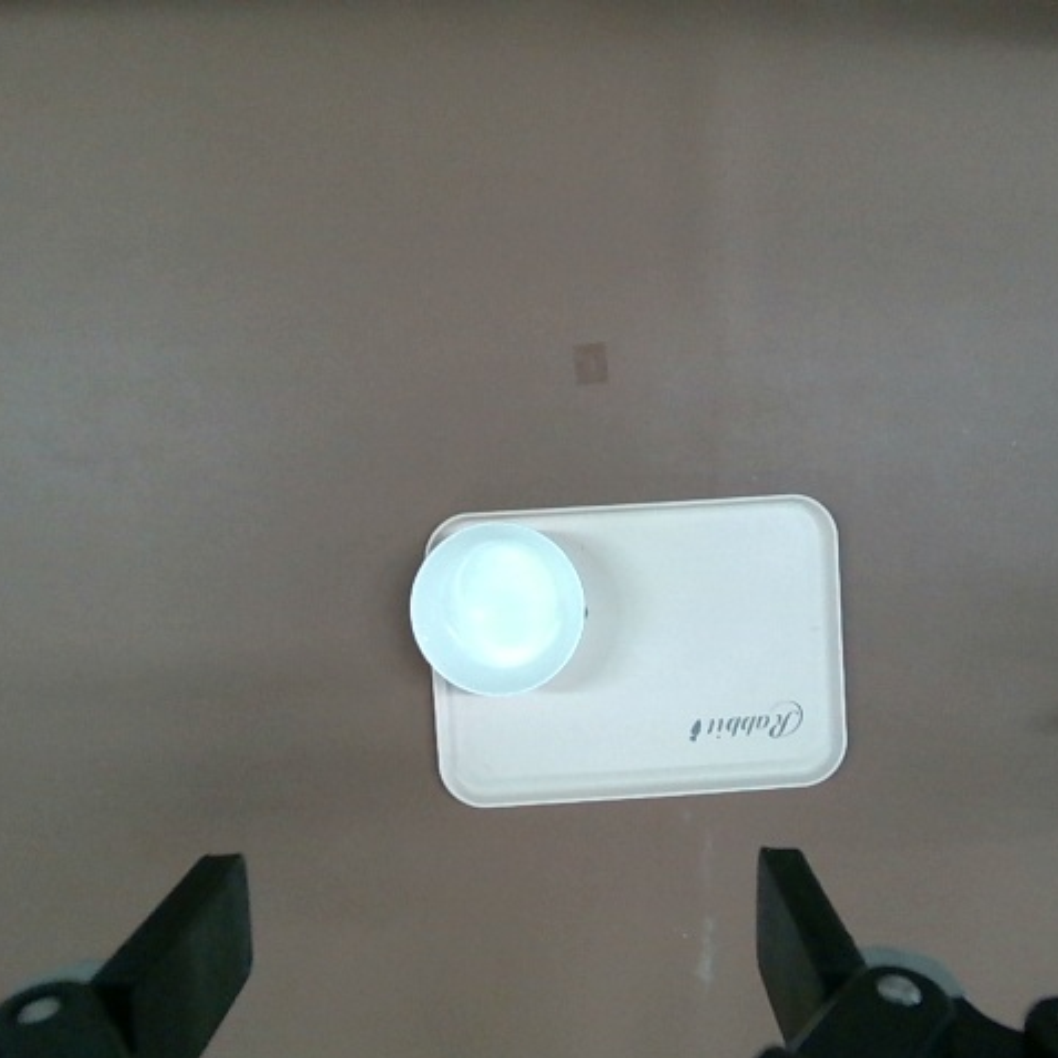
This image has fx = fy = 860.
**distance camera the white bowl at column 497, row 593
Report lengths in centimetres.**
around 62.1 cm

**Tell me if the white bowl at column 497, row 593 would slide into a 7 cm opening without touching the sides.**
no

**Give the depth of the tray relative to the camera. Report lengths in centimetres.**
around 64.5 cm

